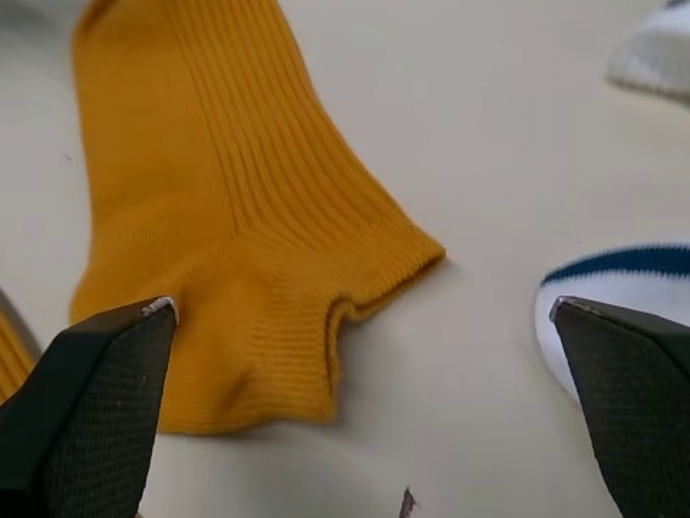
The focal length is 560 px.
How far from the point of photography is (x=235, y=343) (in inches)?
5.58

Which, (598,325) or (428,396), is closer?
(598,325)

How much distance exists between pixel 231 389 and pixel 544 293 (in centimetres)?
8.3

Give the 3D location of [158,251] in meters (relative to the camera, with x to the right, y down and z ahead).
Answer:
(-0.055, -0.002, 0.162)

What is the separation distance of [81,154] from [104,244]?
4.5cm

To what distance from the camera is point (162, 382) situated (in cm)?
9.5

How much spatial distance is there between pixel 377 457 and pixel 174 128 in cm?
12.8

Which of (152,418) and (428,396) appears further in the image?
(428,396)

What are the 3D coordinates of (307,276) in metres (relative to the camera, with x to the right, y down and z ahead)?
(-0.010, 0.005, 0.152)

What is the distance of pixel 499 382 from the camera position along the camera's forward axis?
0.138 meters

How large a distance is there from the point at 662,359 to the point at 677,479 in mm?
15

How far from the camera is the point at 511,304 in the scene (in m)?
0.149

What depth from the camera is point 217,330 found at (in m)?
0.145

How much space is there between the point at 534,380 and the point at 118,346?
0.101 m

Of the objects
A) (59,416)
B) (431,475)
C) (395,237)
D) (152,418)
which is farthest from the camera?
(395,237)

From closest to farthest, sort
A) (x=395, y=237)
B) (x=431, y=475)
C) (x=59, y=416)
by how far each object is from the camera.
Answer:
(x=59, y=416)
(x=431, y=475)
(x=395, y=237)

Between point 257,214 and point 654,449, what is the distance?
0.122 m

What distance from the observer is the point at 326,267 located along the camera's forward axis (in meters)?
0.154

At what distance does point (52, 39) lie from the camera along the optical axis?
0.748 feet

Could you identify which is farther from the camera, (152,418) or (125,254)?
(125,254)

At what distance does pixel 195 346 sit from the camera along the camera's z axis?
0.470 feet

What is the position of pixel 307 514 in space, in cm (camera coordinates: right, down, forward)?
(-0.8, 5.6, 12.3)

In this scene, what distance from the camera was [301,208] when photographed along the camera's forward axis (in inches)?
6.71
